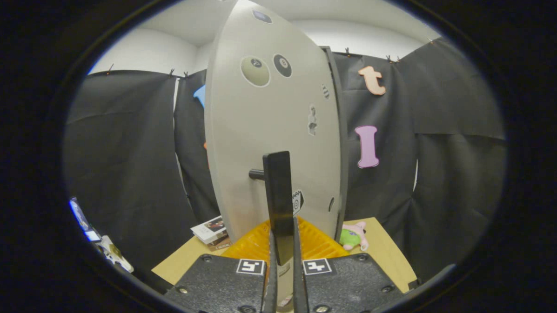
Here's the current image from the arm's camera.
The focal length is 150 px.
Am I right that pixel [180, 233] is closer to the camera than the tabletop at [385, 251], or not?
no
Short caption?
Gripper facing a pale panel with stickers
Of pixel [163, 108] and the point at [353, 236], which is a longer way from the camera?
pixel [163, 108]
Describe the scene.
A fisheye view shows a black gripper in front of a tall, pale panel with a dark handle and several stickers. Black curtains hang behind it, with colourful letter shapes on them. A light wooden surface below holds a few small items, including a pink and green object on the right.
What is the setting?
It is an indoor space with a light wooden table surrounded by black curtains.
Find the depth of pixel [170, 112]. I need it in centimetres.
90 cm
